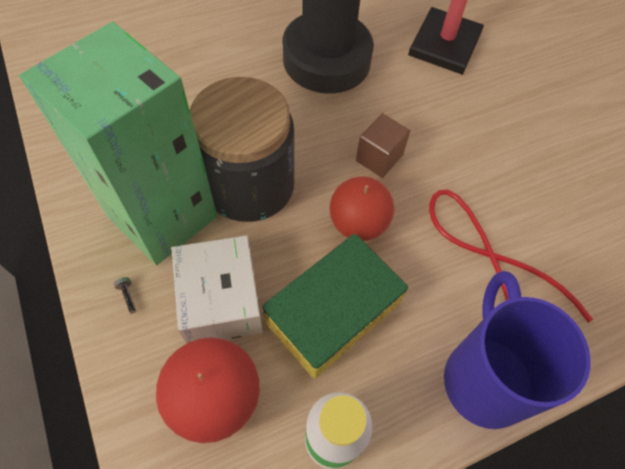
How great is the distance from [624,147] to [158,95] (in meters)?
0.50

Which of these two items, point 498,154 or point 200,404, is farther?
point 498,154

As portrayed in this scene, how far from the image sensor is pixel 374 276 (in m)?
0.45

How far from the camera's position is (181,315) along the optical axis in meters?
0.43

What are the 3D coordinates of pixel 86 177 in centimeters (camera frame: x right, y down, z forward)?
(-18.0, -4.6, 43.7)

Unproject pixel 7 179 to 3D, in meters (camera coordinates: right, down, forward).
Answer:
(-0.872, -0.159, 1.574)

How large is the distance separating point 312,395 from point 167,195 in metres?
0.20

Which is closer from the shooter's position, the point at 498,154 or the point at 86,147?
the point at 86,147

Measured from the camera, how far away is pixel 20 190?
1558 millimetres

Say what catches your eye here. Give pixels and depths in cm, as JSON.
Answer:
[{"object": "box", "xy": [216, 289], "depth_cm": 43.7}, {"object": "bolt", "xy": [126, 292], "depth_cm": 47.2}, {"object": "mug", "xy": [519, 357], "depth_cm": 45.9}]

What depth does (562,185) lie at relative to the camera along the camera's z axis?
55.0 centimetres

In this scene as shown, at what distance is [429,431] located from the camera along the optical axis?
1.423 feet

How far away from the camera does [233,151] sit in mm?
422

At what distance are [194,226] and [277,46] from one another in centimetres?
25.9

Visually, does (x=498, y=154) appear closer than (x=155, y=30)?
Yes

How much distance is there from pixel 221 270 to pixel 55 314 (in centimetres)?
112.3

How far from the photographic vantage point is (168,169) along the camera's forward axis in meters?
0.41

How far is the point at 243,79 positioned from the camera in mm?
457
